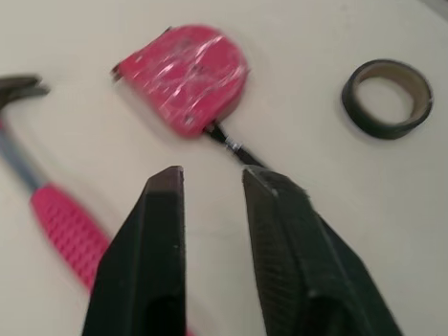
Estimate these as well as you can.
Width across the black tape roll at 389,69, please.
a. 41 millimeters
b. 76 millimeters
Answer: a.
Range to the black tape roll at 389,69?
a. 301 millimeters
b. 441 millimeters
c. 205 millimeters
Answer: c.
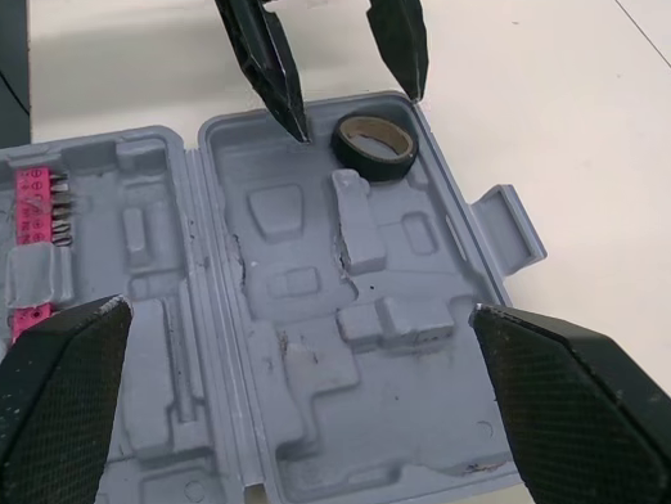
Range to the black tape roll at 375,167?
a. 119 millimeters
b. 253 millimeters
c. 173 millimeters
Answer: b.
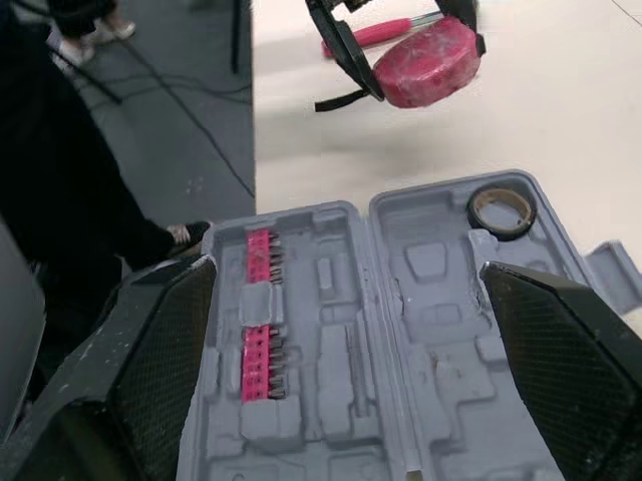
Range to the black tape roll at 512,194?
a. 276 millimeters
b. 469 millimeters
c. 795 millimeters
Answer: a.
